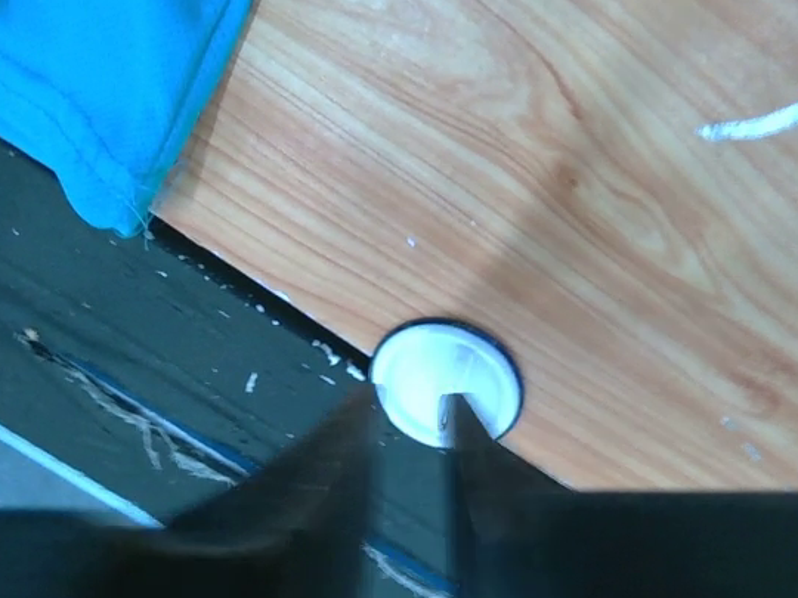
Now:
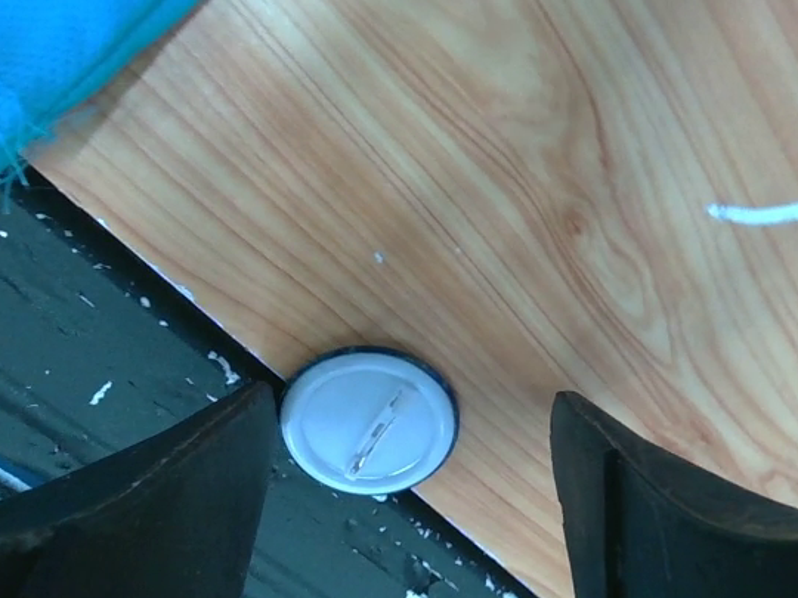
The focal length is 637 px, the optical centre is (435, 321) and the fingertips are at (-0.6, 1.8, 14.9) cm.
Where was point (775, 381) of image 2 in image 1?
out of view
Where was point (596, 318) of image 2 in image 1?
[621, 263]
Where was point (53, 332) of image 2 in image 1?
[211, 340]
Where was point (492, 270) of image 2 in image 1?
[509, 235]
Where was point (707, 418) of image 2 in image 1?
[781, 347]
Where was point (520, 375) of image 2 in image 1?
[567, 328]
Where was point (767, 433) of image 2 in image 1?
out of view
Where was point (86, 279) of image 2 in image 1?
[219, 298]
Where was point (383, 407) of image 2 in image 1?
[450, 369]
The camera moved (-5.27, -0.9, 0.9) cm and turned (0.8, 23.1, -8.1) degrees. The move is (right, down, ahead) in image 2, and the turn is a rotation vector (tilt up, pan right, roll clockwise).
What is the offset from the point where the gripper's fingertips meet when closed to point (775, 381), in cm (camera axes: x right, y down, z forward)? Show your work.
Match in image 1: out of view, so can't triangulate
Depth ≈ 15.2 cm
Right of the camera = (x − centre x) × depth / focal length = (775 − 435) × 15.2 / 637 = 8.1 cm
Down from the camera = (y − centre y) × depth / focal length = (381 − 321) × 15.2 / 637 = 1.4 cm
From the fingertips = (right, down, depth) − fingertips = (8.1, 1.4, 15.2) − (-0.6, 1.8, 14.9) = (8.7, -0.4, 0.3) cm
Would closing now pinch that exact spot? no
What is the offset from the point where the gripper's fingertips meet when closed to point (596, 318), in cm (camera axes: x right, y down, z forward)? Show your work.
Match in image 1: (621, 263)
Lens distortion: small
Without the rotation = (621, 263) rotated by (-0.8, -23.1, 8.1) degrees = (365, 282)
Shift in x = 365 − 596 = -231 px
Pixels from centre = 365 − 435 = -70 px
Depth = (focal length × move right − pixels from centre × move ahead) / shift = (637 × (-5.27) − (-70) × 0.9) / (-231) = (-3356.99 − (-63)) / (-231) = -3293.99 / (-231) = 14.3 cm
Right of the camera = (x − centre x) × depth / focal length = (596 − 435) × 14.3 / 637 = 3.6 cm
Down from the camera = (y − centre y) × depth / focal length = (318 − 321) × 14.3 / 637 = -0.1 cm
From the fingertips = (right, down, depth) − fingertips = (3.6, -0.1, 14.3) − (-0.6, 1.8, 14.9) = (4.2, -1.9, -0.6) cm
Would closing now pinch that exact spot? maybe
